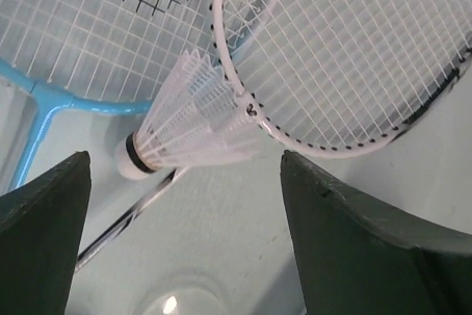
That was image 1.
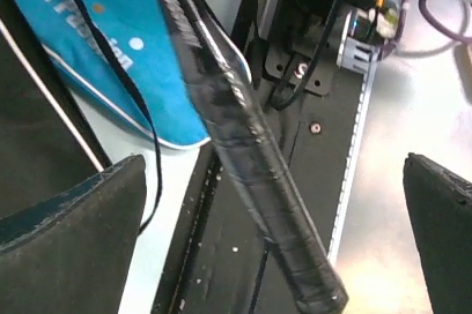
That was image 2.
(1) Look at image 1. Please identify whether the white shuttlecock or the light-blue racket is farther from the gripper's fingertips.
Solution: light-blue racket
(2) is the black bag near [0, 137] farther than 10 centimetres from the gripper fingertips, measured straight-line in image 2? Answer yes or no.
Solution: yes
